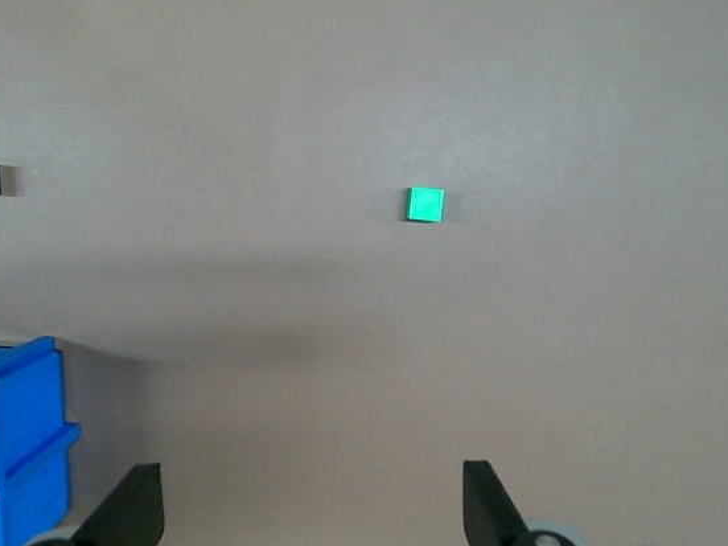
(1) Given 50 inches, is point (x=439, y=409) nearer the camera than that?
Options: No | Yes
Solution: Yes
(2) Quick sanity check: point (x=568, y=405) more than 58 inches out from the camera?
Options: No | Yes
Solution: No
(3) Find the distance between point (x=513, y=131) and the camera.
Options: 22.9 inches | 10.6 inches | 4.9 inches
Solution: 22.9 inches
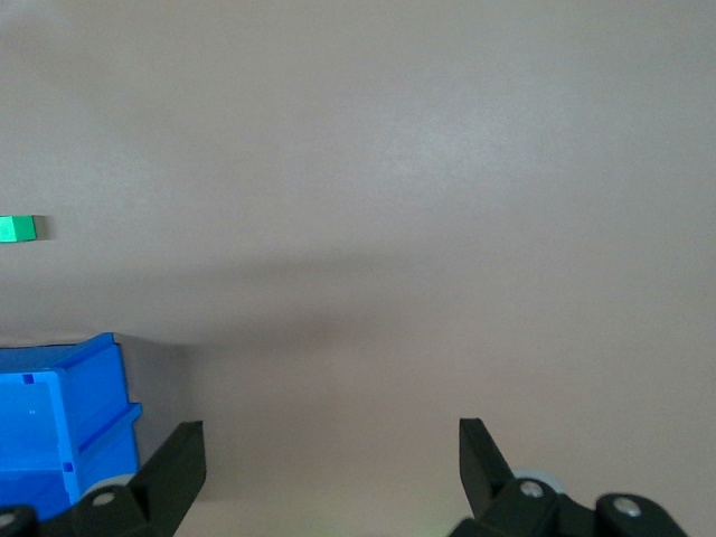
(4) Given 10 inches, is point (x=412, y=255) nearer the camera than that?
Options: Yes | No
Solution: No
(5) Quick sanity check: point (x=636, y=188) more than 28 inches out from the camera?
Options: No | Yes
Solution: No
(6) Find the distance between point (x=181, y=453) and the camera.
Options: 5.1 inches | 9.8 inches | 35.4 inches | 18.6 inches
Solution: 5.1 inches
